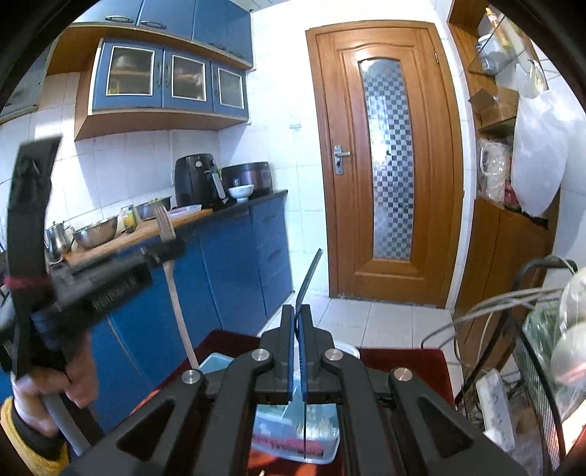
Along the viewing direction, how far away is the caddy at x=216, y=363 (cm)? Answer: approximately 28 centimeters
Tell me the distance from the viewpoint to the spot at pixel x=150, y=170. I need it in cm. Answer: approximately 105 centimeters
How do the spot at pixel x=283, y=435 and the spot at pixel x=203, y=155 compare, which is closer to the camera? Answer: the spot at pixel x=283, y=435
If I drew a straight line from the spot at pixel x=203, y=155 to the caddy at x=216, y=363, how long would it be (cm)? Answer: approximately 109 centimeters
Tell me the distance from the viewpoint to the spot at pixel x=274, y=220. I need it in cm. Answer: approximately 142 centimeters
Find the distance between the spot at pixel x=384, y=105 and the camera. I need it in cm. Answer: approximately 102 centimeters
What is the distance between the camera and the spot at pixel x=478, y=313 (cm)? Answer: approximately 25 centimeters
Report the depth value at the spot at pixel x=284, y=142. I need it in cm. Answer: approximately 136 centimeters
